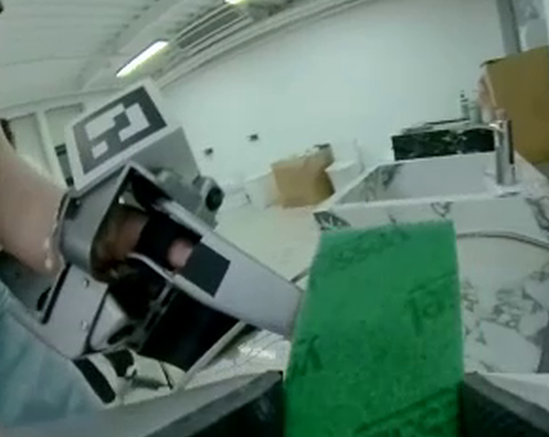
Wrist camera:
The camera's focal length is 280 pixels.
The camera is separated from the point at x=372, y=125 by 3.43 m.
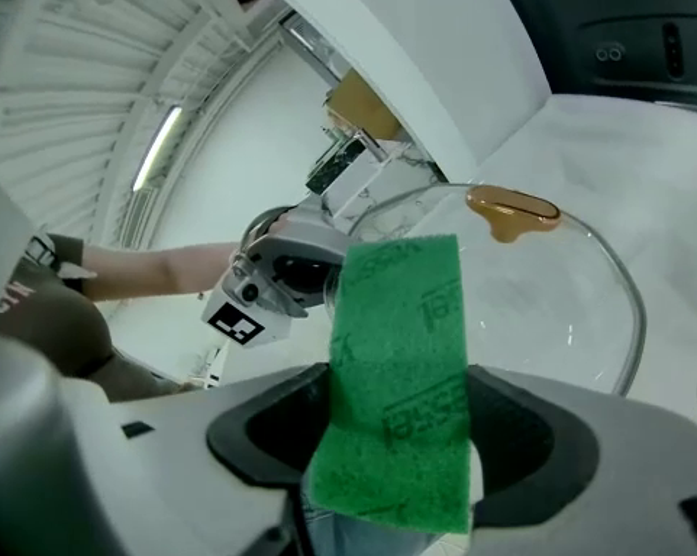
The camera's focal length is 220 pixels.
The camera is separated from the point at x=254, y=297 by 0.22 m.
